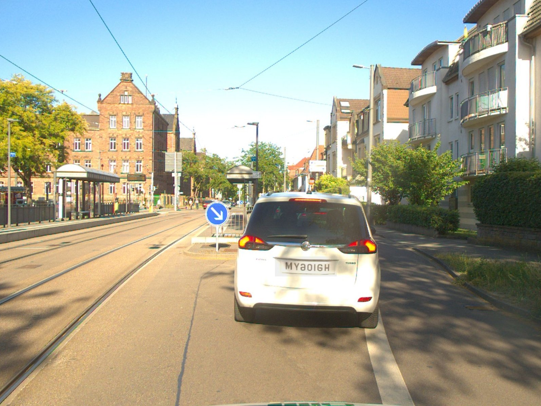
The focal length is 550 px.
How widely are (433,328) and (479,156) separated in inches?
938

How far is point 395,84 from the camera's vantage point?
5010cm

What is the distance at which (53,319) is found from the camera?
7.09 meters

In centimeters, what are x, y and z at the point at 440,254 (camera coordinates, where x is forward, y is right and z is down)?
(1540, 482, 140)

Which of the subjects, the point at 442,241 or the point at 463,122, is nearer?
the point at 442,241

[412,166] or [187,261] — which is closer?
[187,261]

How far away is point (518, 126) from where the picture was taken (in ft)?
81.0

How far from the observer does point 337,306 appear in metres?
6.10

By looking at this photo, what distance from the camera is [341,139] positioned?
66880 millimetres

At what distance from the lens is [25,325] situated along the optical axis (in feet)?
22.2

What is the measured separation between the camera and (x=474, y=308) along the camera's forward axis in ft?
27.5

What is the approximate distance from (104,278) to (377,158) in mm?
25970

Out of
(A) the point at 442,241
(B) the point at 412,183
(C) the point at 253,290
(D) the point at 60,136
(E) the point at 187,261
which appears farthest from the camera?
(D) the point at 60,136

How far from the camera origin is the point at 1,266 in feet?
41.7

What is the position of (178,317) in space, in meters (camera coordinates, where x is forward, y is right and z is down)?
(7.24, -1.22, 1.44)

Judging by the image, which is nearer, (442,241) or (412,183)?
(442,241)

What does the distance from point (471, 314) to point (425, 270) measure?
16.4ft

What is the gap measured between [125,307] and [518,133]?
21.9 meters

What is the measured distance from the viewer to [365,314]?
20.5 feet

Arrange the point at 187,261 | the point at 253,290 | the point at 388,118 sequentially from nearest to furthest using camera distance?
the point at 253,290 < the point at 187,261 < the point at 388,118

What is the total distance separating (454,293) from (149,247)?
10770 mm

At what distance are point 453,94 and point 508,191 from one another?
60.1 ft

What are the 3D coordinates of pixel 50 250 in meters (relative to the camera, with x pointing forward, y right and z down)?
(17.11, -6.82, 1.40)
